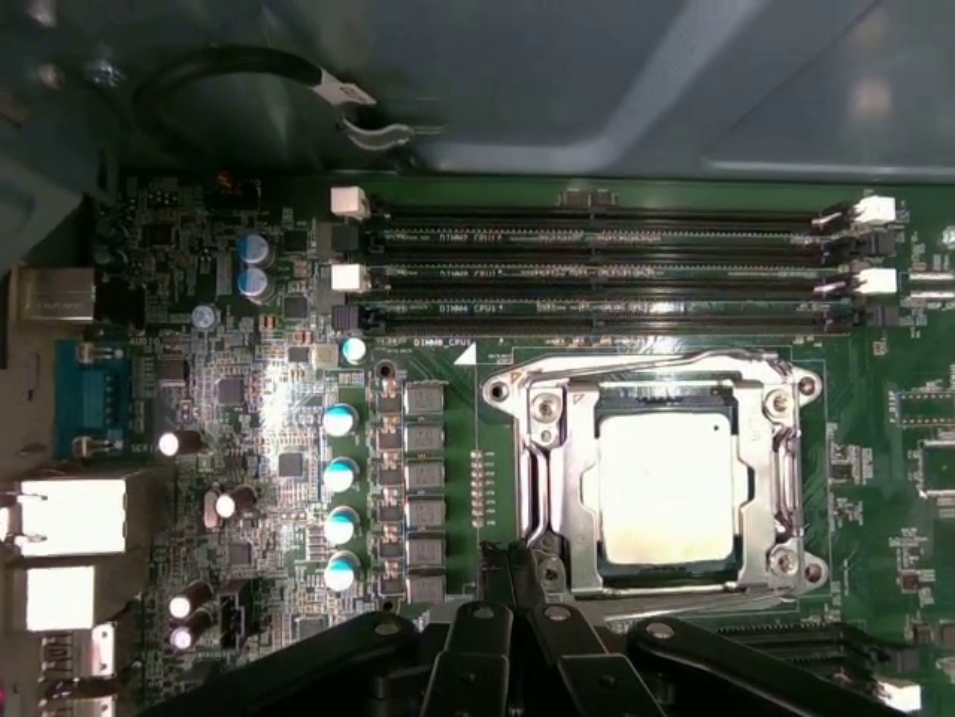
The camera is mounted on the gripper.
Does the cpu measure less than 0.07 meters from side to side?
Yes.

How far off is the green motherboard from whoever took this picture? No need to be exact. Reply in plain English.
Somewhere near 0.17 meters.

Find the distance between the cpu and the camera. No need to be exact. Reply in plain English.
0.17 meters.

